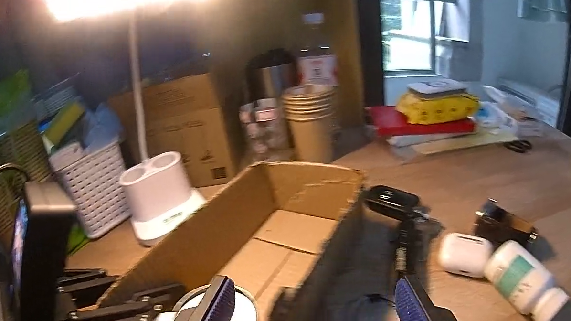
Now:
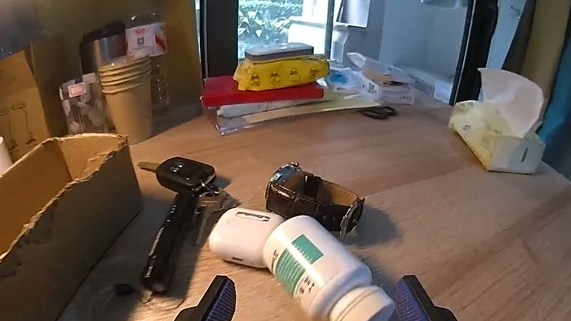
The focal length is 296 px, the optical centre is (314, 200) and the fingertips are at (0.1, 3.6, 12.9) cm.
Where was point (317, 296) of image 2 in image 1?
[530, 295]
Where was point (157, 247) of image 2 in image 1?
[406, 264]
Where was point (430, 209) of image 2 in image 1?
[569, 235]
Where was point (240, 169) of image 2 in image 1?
[434, 198]
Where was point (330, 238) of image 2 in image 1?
[532, 257]
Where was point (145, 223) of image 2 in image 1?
[370, 243]
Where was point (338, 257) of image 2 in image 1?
[540, 271]
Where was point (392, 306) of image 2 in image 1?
[567, 301]
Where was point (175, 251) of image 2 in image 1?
[416, 267]
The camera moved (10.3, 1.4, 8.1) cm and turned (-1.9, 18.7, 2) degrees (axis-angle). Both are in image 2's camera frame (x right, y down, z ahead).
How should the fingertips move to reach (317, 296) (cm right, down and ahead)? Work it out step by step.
In image 1: (530, 295)
Lens distortion: too large to triangulate
Depth by eye ≈ 14.0 cm
Right of the camera ≈ 0.1 cm
Down from the camera ≈ 4.7 cm
Offset = (right, down, depth) - fingertips = (0.1, 4.7, 14.0) - (0.1, 3.6, 12.9) = (0.0, 1.1, 1.1) cm
Is that point where the fingertips would close? maybe
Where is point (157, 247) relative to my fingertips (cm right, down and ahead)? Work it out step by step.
In image 1: (406, 264)
Lens distortion: too large to triangulate
Depth by eye ≈ 17.8 cm
Right of the camera ≈ -10.7 cm
Down from the camera ≈ 3.2 cm
Offset = (right, down, depth) - fingertips = (-10.7, 3.2, 17.8) - (0.1, 3.6, 12.9) = (-10.8, -0.4, 4.9) cm
Is that point where the fingertips would close? no
